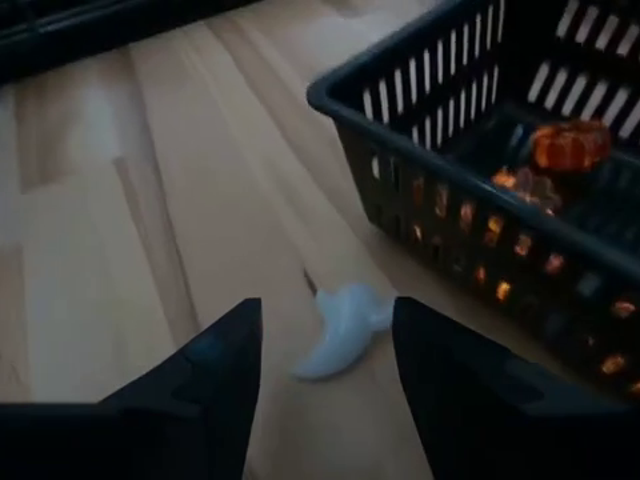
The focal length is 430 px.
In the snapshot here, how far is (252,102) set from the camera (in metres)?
0.21

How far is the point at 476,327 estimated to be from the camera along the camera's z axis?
13.2 centimetres

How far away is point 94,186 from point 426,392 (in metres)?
0.16

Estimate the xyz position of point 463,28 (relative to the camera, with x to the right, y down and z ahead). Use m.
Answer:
(0.047, -0.070, 0.148)

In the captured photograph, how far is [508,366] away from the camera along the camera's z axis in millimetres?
72

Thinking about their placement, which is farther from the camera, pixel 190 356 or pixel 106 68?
pixel 106 68

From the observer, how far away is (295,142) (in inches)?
7.38

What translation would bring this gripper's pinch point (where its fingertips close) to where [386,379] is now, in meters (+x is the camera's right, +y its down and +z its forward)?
(0.017, 0.020, 0.014)

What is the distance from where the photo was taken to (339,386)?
12.3 cm

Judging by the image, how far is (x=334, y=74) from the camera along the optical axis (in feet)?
0.40

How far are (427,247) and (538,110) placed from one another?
0.299ft

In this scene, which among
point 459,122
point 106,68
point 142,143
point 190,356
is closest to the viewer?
point 190,356

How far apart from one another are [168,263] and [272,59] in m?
0.13

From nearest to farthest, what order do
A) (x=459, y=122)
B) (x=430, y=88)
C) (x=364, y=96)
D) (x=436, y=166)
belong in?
(x=436, y=166) < (x=364, y=96) < (x=430, y=88) < (x=459, y=122)

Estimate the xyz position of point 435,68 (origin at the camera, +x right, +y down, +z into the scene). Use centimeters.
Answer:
(3.8, -5.7, 14.7)

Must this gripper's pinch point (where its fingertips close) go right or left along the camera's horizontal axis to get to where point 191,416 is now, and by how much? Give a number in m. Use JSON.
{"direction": "left", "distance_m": 0.018}

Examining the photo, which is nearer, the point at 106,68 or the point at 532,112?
the point at 532,112

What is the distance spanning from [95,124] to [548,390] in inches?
8.49

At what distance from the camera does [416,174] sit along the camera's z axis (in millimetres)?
106

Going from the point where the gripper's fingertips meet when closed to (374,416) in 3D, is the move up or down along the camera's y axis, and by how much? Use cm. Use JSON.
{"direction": "down", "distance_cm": 2.9}

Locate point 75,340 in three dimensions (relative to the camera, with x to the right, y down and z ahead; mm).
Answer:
(-79, 33, 134)

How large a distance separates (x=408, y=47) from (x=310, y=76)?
92 mm

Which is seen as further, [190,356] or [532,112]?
[532,112]

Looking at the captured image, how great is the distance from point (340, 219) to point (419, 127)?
0.04 meters

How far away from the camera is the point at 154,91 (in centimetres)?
21.9

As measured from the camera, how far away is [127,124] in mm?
204

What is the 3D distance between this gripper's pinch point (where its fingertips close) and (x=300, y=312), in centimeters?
2.9
